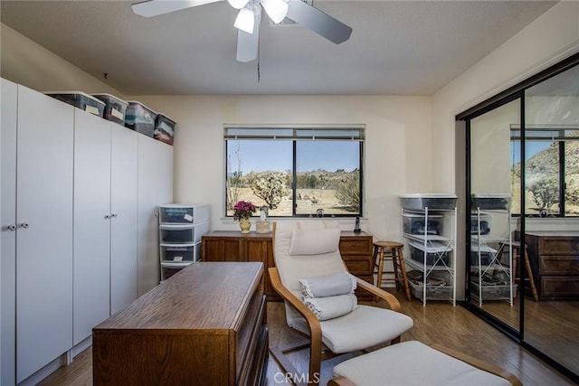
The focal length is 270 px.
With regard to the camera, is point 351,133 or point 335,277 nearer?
point 335,277

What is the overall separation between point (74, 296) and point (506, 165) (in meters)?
3.92

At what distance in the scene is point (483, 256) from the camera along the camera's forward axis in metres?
2.91

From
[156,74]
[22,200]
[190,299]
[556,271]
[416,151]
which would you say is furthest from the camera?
[416,151]

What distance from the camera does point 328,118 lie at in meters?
3.73

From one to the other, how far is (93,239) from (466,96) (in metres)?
3.96

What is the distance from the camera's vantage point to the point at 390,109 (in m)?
3.73

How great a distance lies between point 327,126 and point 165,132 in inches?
84.6

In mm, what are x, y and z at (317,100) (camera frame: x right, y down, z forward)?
(397, -1285, 3719)

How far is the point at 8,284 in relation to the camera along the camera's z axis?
63.5 inches

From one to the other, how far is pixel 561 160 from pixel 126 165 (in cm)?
370

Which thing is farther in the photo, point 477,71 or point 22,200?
point 477,71

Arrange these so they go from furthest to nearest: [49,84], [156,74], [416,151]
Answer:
1. [416,151]
2. [156,74]
3. [49,84]

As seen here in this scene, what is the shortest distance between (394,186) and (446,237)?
91 centimetres

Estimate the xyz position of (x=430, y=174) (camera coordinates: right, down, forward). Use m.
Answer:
(1.97, -0.25, 3.73)

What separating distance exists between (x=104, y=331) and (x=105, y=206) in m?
1.79

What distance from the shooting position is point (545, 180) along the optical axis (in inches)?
83.2

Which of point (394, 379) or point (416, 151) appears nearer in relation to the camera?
point (394, 379)

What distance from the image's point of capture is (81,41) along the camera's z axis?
2.37 m

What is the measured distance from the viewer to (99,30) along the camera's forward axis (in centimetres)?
223

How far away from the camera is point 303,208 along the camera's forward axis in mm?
3824

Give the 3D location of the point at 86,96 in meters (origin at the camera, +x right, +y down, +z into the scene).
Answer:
(-1.68, -0.80, 2.21)

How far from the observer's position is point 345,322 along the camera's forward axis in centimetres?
196
